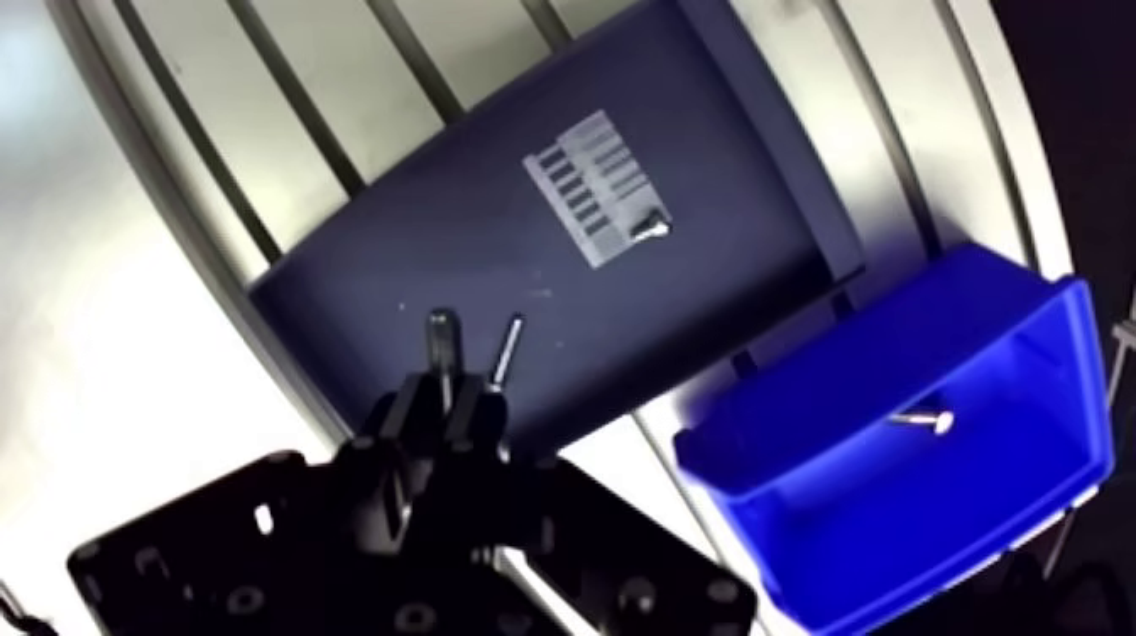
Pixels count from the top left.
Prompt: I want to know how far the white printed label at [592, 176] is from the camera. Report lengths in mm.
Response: 238 millimetres

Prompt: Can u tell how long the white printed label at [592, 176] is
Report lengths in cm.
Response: 5.0 centimetres

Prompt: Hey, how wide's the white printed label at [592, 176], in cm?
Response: 3.6 centimetres

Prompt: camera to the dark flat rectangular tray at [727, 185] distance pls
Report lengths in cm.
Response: 23.7 centimetres

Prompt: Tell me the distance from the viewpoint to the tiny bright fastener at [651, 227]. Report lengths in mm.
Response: 237 millimetres

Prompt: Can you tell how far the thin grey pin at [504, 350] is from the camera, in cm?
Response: 26.1 centimetres

